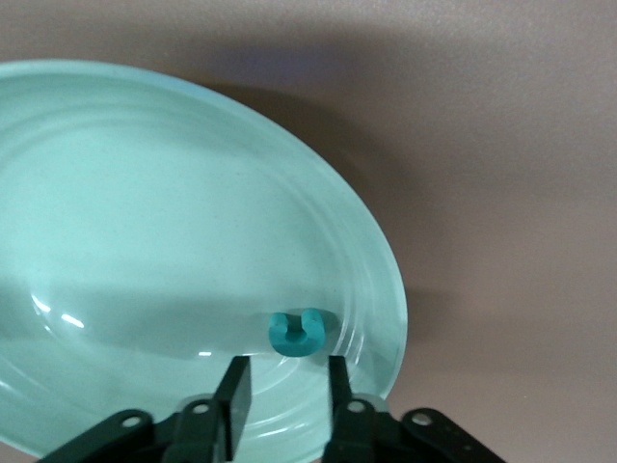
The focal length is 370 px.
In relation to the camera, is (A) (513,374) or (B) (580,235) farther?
(A) (513,374)

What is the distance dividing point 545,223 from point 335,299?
0.293ft

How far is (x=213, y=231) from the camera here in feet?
0.469

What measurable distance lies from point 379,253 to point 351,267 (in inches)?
0.79

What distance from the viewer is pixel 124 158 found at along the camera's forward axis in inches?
5.05

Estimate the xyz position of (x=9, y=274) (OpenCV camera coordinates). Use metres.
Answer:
(-0.123, 0.016, 0.150)

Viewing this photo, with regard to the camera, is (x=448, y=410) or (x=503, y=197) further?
(x=448, y=410)

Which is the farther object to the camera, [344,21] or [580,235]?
[580,235]

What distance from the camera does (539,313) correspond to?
0.556 ft

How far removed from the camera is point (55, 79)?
0.337ft

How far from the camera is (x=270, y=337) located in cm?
16.0

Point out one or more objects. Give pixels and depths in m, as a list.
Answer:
- green plate (117, 193): 0.135 m

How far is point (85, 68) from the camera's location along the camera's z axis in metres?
0.095

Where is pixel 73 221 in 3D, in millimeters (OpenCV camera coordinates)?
(-90, -5, 140)

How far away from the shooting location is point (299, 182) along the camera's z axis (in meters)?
0.126

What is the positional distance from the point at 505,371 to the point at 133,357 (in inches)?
7.21

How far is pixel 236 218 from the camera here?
0.460 ft

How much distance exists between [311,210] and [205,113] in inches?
1.88
